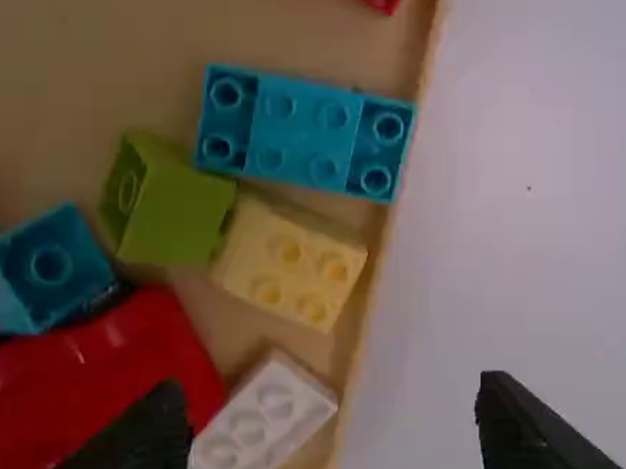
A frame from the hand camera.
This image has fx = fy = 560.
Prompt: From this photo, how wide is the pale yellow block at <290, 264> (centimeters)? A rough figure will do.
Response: The breadth of the pale yellow block at <290, 264> is about 5 cm.

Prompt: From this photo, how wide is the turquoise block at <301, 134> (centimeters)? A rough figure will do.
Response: The breadth of the turquoise block at <301, 134> is about 3 cm.

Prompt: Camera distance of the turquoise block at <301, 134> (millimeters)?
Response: Measured from the camera, the turquoise block at <301, 134> is 168 mm away.

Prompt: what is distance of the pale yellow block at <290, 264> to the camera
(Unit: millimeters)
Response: Measured from the camera, the pale yellow block at <290, 264> is 182 mm away.

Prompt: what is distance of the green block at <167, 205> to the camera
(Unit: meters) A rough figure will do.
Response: The distance between the lens and the green block at <167, 205> is 0.17 m.

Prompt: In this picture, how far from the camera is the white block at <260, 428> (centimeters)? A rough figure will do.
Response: The white block at <260, 428> lies at roughly 21 cm from the camera.

